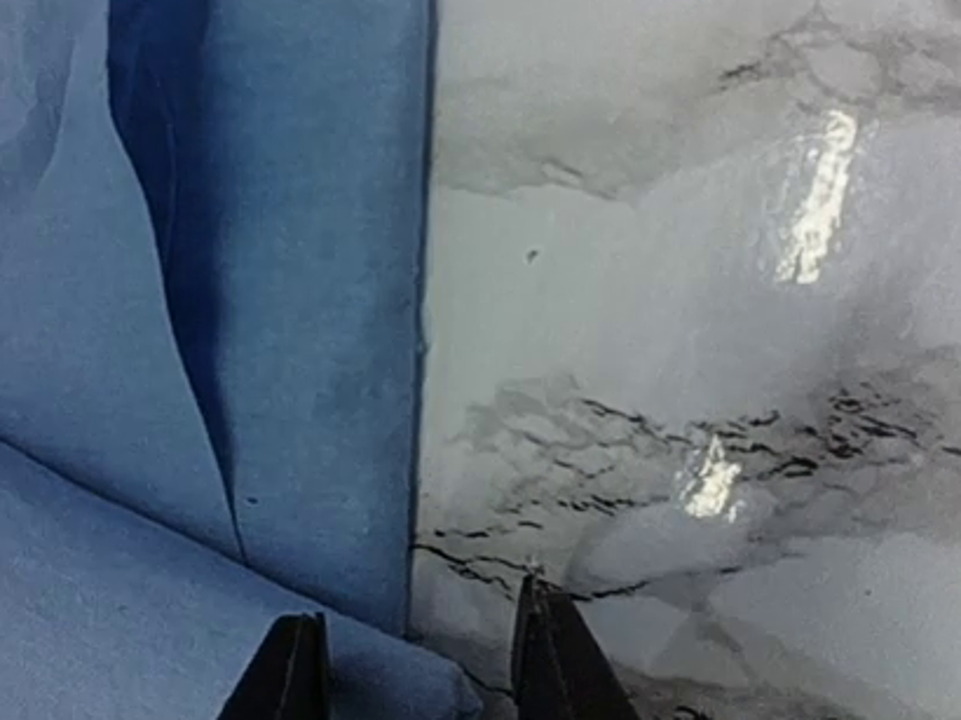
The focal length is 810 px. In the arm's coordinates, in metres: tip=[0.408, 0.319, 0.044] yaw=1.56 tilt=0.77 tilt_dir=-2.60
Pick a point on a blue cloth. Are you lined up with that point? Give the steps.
Blue cloth: at (90, 134)
Spot straight below the gripper: (490, 593)
Offset right in the image: about -0.070 m
Offset up in the image: about 0.082 m
Image right, in the arm's axes = (cos(yaw), sin(yaw)) = (cos(1.56), sin(1.56)) = (0.011, 1.000)
Image up, in the arm's axes = (-sin(yaw), cos(yaw)) = (-1.000, 0.011)
Move = offset right * image right + offset up * image up = -0.070 * (0.011, 1.000) + 0.082 * (-1.000, 0.011) = (-0.083, -0.069) m
Target = tip + move = (0.408, 0.319) + (-0.083, -0.069) = (0.325, 0.250) m
Distance to move = sqrt((-0.083)^2 + (-0.069)^2) = 0.108 m
Lined up (within 0.02 m)? 0.108 >= 0.02, so no
